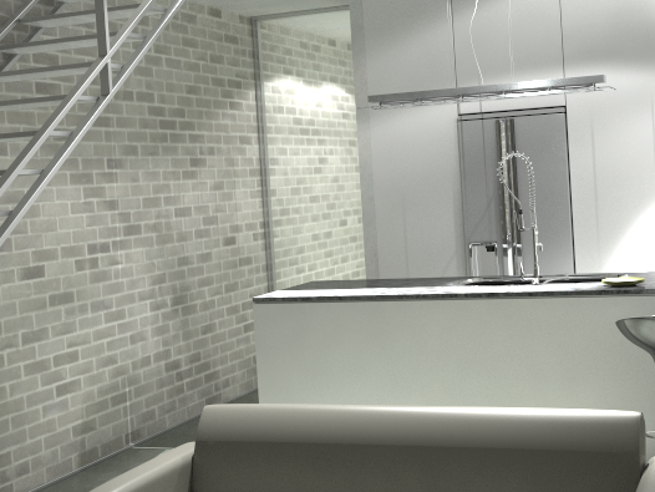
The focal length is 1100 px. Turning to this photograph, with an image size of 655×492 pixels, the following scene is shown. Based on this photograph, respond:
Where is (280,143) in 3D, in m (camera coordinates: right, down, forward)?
(-0.38, -0.83, 8.98)

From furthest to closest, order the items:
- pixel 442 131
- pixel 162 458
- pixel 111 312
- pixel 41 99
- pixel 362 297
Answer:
pixel 442 131
pixel 111 312
pixel 362 297
pixel 41 99
pixel 162 458

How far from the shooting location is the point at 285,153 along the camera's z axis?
29.4 ft

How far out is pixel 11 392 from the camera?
607 centimetres

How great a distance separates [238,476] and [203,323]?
12.0 feet

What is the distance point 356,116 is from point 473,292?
8.29ft

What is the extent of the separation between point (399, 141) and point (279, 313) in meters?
2.14

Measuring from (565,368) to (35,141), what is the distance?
2862 mm

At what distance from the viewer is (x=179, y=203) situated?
7820mm

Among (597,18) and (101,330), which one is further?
(597,18)

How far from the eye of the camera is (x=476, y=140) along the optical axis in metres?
7.67

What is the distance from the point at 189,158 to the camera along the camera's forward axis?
7969 millimetres

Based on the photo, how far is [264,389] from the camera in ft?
20.9

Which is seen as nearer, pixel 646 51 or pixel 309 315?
pixel 309 315

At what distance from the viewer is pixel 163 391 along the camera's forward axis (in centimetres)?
754

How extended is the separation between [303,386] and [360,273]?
265 cm

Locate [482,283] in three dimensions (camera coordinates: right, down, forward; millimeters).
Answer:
(931, 223, 6622)

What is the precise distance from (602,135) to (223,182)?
2863mm

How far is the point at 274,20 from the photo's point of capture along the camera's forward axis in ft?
29.3

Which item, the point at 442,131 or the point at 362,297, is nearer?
the point at 362,297

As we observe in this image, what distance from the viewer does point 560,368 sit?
225 inches

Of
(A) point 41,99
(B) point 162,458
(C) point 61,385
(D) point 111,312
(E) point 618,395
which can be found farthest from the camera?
(D) point 111,312

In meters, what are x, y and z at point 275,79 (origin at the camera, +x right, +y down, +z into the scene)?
(-0.42, -1.36, 8.96)
